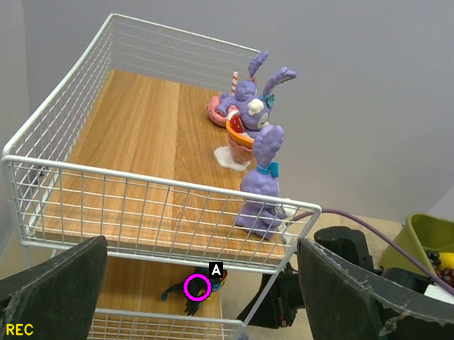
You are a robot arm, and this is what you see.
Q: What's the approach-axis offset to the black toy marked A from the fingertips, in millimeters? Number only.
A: 89
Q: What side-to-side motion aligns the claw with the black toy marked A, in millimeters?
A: 16 to the left
